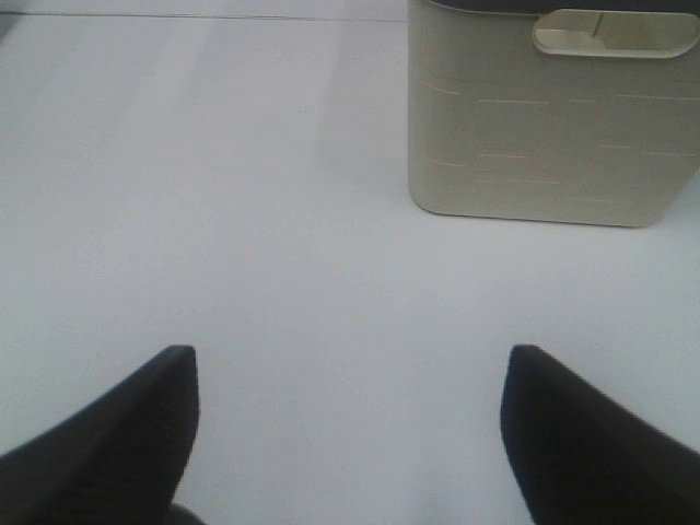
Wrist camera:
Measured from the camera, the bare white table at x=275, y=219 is 48 centimeters away.
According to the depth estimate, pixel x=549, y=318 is 42 centimeters from the camera.
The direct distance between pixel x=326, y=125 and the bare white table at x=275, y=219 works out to 14 centimeters.
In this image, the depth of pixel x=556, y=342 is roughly 40 centimeters.
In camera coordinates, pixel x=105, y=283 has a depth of 44 centimeters.
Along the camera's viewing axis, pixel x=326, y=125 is 56 centimeters out.
